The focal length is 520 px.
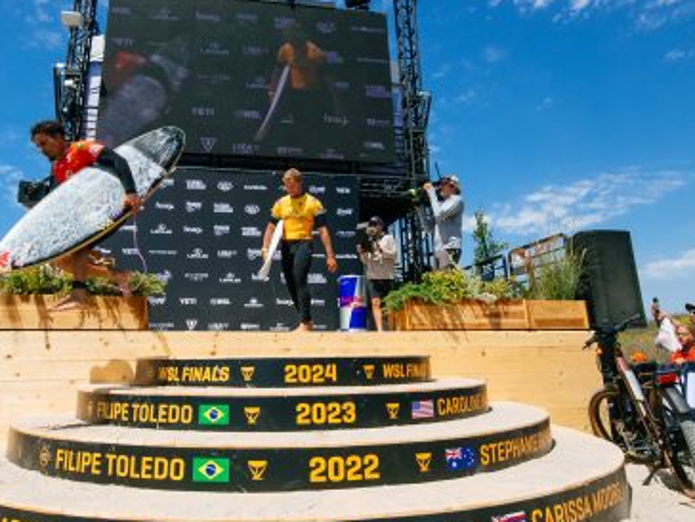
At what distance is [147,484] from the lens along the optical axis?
2.77m

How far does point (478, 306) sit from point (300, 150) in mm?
9714

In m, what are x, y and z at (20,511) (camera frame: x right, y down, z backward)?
(-1.61, 1.24, -2.35)

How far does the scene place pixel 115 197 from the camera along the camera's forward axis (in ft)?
12.9

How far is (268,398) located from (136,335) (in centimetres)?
194

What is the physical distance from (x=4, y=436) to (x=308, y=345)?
2.82 meters

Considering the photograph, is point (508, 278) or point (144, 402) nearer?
point (144, 402)

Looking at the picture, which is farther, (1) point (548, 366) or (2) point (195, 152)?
(2) point (195, 152)

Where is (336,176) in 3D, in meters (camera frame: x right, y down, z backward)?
(-0.38, -2.33, -14.39)

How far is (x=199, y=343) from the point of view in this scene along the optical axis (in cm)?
468

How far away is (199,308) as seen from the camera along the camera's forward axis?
1250 centimetres

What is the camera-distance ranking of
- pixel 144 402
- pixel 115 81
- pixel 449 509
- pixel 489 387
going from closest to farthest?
pixel 449 509 < pixel 144 402 < pixel 489 387 < pixel 115 81

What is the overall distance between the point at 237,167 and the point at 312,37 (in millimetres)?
4760

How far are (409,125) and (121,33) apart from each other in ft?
31.2

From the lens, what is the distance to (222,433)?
3.25m

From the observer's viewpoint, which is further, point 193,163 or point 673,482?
point 193,163

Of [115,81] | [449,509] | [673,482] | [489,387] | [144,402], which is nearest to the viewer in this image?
[449,509]

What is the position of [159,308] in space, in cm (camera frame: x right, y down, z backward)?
(-464, 117, -1216)

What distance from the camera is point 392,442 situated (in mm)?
3029

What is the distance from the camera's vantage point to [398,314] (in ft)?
19.3

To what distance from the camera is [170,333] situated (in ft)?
15.3

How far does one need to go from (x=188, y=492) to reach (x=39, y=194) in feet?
12.1

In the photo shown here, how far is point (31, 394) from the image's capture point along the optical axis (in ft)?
13.9
